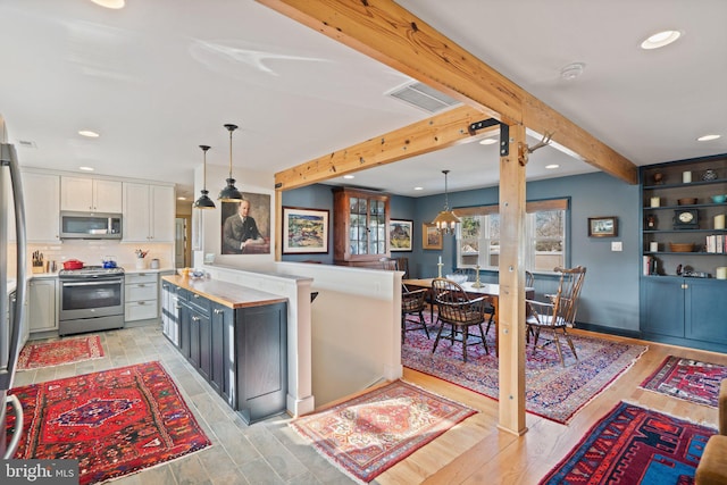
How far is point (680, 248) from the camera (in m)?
4.52
